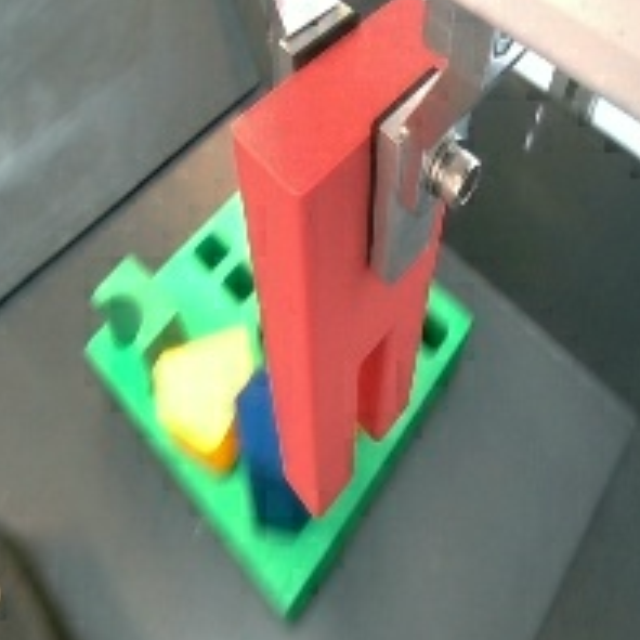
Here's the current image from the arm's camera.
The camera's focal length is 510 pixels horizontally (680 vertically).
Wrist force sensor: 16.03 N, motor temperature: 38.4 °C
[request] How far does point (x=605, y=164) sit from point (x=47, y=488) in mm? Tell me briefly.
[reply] About 490 millimeters apart.
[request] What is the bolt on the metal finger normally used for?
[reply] It is normally used to fasten parts together.
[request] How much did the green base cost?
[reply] Can't tell from the photo.
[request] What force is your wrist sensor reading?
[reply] 16.03 N
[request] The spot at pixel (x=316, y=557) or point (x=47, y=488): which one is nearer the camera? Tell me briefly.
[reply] Closer: the spot at pixel (x=316, y=557)
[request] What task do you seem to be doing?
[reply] Assembling blocks on a base.
